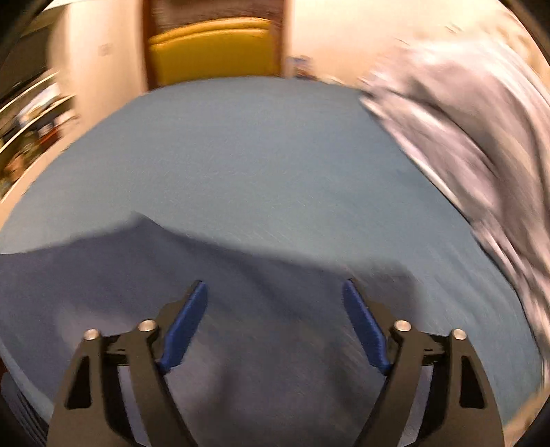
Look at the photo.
Compare the surface at (189, 137) with the surface at (251, 379): which one is closer to the camera? Use a full sentence.
Of the surface at (251, 379) and the surface at (189, 137), the one nearer the lens is the surface at (251, 379).

Compare the surface at (297, 116) with the surface at (253, 72): which one is closer to the camera? Use a full sentence.
Of the surface at (253, 72) and the surface at (297, 116), the one nearer the lens is the surface at (297, 116).

Compare the surface at (198, 198) with the surface at (225, 269): which one is closer to the camera? Use a full sentence.
Of the surface at (225, 269) and the surface at (198, 198), the one nearer the lens is the surface at (225, 269).

How far does the camera sit from the surface at (259, 399)? Report lengths in millimeters. Use a full sentence.
From the viewpoint of this photo, the surface at (259, 399) is 150 millimeters away.

distance from the surface at (189, 137) to the surface at (198, 198)? Report lengths in millimeters. Use a full sentence.
The direct distance between the surface at (189, 137) and the surface at (198, 198) works out to 280 millimeters.

I'm wondering how far the surface at (225, 269) is from the surface at (297, 116). Report lengths in millimeters. Use a full sentence.
The straight-line distance between the surface at (297, 116) and the surface at (225, 269) is 593 millimeters.

